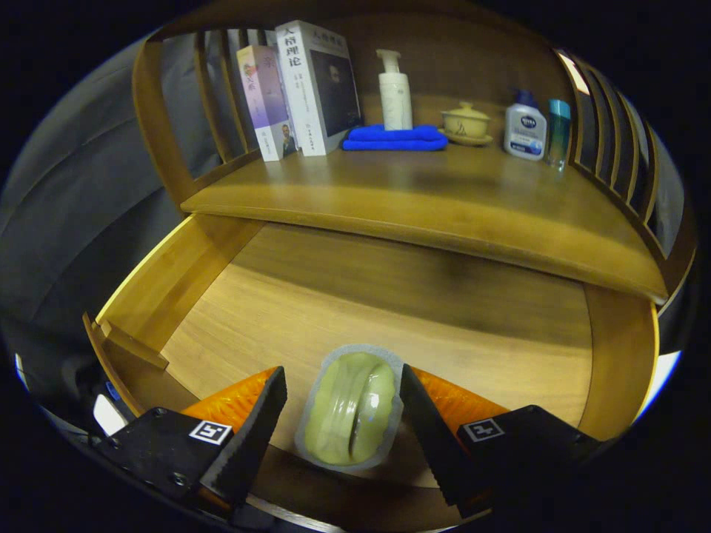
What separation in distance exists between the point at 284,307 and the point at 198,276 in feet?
0.43

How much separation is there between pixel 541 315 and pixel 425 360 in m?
0.14

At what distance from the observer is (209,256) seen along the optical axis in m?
0.27

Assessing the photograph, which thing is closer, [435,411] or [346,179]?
[435,411]

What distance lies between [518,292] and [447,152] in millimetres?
217

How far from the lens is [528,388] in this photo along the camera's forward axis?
0.14 m

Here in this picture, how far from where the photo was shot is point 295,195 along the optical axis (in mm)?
206

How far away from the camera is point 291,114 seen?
275 mm

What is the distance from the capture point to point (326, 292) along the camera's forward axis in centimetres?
24.7

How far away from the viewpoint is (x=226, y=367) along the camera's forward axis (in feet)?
0.62

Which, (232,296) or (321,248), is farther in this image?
(321,248)

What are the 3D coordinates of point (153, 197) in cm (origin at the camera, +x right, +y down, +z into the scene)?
(-68.8, -28.6, 58.6)

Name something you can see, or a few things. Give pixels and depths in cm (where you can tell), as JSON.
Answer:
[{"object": "packet", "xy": [352, 406]}, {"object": "drawer", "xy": [385, 311], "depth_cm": 22.2}]

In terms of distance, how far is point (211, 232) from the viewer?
27.3cm

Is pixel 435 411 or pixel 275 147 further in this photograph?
pixel 275 147

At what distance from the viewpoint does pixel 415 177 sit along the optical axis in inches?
8.19

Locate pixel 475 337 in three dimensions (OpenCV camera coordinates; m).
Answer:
(0.107, 0.071, 0.187)

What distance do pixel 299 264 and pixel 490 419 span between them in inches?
10.22
